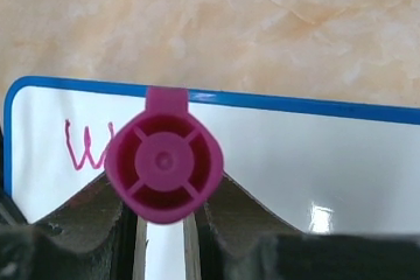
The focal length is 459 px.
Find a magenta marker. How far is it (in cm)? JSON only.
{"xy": [163, 167], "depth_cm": 7.0}
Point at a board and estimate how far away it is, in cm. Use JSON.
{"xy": [345, 169], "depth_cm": 17.3}
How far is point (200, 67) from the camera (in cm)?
39.1
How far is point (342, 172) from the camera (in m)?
0.17
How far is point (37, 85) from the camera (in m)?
0.25
